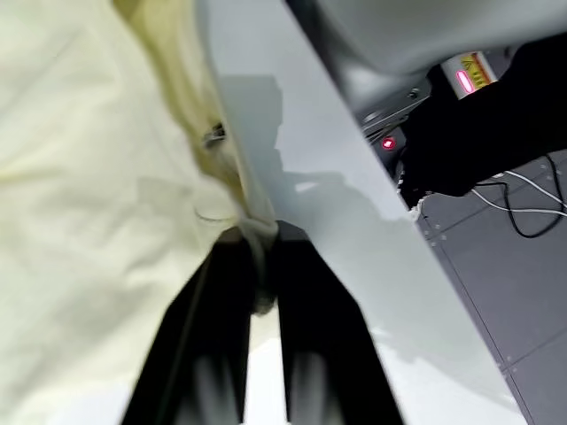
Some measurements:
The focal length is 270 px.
What is the distance between the point at (40, 207) and the point at (58, 410), measured point to point? Give it in m. -> approx 0.11 m
What is the distance between the point at (364, 139) and the point at (134, 217), measured point to point? Give it in m. -> approx 0.13 m
What is the distance between the point at (34, 123) and the point at (71, 403), measured point to point? Give it in m. -> approx 0.15 m
depth of the point at (71, 403)
Give it in m. -> I'd estimate 0.14 m.
What distance is the point at (58, 410) from the camera at? Give it in m. -> Close to 0.14 m.
What distance is the point at (134, 217) from the camera at? Give it in m. -> Around 0.14 m.
